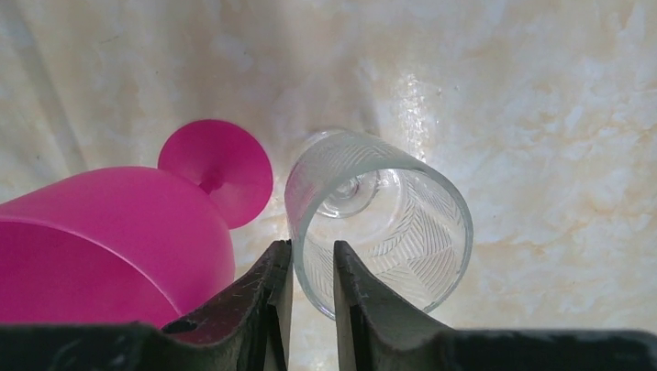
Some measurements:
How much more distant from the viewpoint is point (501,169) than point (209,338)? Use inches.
About 7.6 inches
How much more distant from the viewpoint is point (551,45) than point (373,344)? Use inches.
About 6.7 inches
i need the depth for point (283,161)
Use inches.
About 10.0 inches
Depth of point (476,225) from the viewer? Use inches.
About 10.5 inches
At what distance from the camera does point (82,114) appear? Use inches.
About 9.6 inches
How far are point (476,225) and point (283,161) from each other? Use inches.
About 5.3 inches
